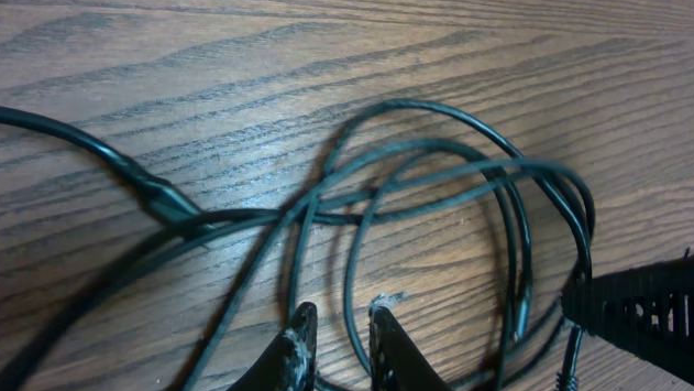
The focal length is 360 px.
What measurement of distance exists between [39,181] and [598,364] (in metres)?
0.310

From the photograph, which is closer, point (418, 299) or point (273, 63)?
point (273, 63)

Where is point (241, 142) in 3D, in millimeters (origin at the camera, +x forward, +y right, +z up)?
(145, -43, 21)

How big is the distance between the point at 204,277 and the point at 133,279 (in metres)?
0.023

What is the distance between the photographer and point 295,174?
0.154m

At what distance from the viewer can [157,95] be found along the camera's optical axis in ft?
0.439

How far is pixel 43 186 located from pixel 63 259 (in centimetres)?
2.5

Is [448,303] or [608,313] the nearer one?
[608,313]

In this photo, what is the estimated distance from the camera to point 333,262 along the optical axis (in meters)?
0.157

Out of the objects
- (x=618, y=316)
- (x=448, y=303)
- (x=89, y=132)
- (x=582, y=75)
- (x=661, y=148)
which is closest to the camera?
(x=89, y=132)

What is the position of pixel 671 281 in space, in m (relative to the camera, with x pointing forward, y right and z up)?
(0.134, 0.124, -0.033)

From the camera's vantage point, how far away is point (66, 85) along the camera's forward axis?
0.122 metres

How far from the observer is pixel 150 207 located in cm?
12.9

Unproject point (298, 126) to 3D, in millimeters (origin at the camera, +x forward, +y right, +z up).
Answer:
(156, -21, 30)

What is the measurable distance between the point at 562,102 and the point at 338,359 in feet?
0.715

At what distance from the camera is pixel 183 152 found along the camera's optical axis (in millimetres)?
136

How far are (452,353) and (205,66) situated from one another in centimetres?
17.5

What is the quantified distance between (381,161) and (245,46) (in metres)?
0.078

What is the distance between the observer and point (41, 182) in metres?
0.116

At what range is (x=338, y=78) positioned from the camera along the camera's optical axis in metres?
0.167

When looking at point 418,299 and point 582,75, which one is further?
point 582,75

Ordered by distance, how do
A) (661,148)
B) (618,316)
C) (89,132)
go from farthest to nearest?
(661,148) > (618,316) > (89,132)

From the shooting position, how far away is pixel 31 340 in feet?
0.366
